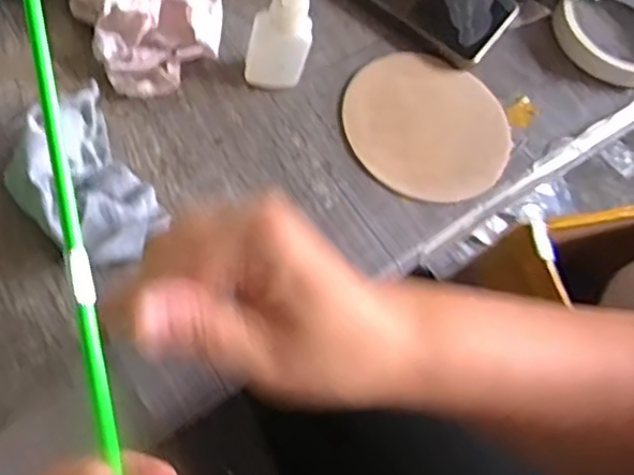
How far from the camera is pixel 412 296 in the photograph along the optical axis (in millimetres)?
302

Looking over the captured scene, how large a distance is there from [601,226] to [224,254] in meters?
0.78

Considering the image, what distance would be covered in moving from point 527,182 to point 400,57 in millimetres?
112

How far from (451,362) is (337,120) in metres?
0.19

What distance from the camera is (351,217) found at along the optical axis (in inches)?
15.96

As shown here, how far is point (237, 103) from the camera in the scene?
0.41 m

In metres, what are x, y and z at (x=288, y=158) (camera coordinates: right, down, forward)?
(-0.020, -0.050, 0.410)

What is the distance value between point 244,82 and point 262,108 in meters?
0.02

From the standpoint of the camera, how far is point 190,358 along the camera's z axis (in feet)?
0.76

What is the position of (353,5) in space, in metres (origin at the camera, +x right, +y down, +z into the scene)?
(0.025, -0.165, 0.460)

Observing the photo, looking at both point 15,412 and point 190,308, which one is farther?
point 15,412

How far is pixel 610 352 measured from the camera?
0.34m

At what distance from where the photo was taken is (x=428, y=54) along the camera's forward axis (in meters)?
0.45

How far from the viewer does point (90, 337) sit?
0.717 ft

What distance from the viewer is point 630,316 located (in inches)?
14.27

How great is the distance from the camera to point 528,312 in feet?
1.11

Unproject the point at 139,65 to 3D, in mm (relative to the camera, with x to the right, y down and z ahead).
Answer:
(-110, -106, 391)

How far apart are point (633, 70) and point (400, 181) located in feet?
0.59

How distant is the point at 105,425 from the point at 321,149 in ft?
0.79
